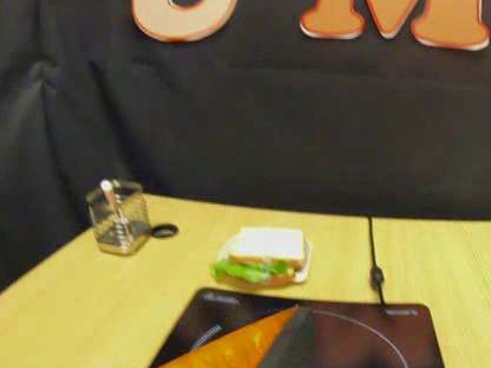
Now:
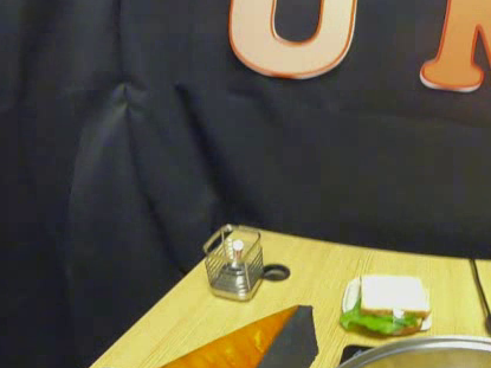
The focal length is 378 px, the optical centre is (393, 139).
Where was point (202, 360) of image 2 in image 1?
on the gripper
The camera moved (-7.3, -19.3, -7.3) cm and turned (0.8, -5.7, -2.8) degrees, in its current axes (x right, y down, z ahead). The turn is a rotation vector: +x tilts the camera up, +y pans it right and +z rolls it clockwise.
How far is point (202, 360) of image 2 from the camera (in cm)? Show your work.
In image 1: it moves with the camera, so can't triangulate
Depth by eye ≈ 8.5 cm
